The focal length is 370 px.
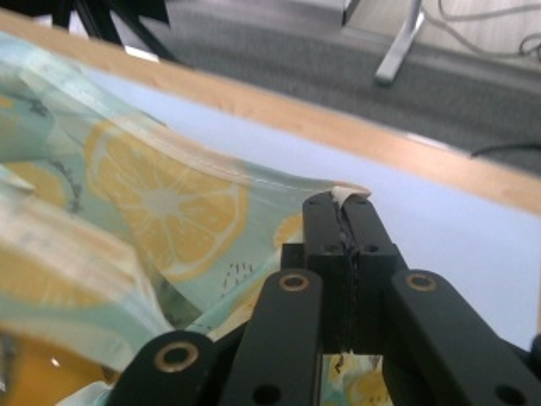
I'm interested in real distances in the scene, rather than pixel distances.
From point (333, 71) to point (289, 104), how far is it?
3.646 ft

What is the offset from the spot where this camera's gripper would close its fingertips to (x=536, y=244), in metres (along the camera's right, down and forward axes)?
(0.186, 0.026, 0.153)

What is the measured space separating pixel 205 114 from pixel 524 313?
1.032 ft

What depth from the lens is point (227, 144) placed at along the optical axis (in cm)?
33.9

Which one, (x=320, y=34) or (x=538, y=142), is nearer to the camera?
(x=538, y=142)

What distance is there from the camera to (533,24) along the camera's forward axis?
1534mm

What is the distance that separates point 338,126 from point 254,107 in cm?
9.2

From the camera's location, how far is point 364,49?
147.3 cm

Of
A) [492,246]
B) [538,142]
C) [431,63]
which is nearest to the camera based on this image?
[492,246]

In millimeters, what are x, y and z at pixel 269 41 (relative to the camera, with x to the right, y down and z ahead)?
(0, -673, 1533)

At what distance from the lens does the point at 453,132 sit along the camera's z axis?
1201mm

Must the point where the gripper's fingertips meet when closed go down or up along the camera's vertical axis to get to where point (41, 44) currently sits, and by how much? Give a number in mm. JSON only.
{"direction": "up", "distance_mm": 200}

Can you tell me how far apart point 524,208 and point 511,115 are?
1.170 m

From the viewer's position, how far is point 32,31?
0.491 m

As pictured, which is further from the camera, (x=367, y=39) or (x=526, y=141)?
(x=367, y=39)

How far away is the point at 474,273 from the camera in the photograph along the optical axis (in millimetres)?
254

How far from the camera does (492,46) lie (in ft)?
4.792

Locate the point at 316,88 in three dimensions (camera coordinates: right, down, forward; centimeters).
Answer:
(17.6, -42.5, 135.6)

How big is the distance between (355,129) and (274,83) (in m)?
1.085

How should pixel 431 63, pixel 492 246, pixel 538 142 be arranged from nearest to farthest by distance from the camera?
pixel 492 246, pixel 538 142, pixel 431 63

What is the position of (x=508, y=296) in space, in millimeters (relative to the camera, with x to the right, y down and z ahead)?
(167, 66, 243)

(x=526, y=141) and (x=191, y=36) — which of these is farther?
(x=191, y=36)

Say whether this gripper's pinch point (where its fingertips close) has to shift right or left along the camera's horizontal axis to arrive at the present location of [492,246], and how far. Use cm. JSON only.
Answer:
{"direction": "right", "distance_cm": 15.0}

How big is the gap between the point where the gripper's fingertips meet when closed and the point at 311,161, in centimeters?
21.6

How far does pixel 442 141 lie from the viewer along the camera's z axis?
1.181 metres

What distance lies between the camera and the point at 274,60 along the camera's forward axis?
1.461 meters

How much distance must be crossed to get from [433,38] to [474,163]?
143.6 cm
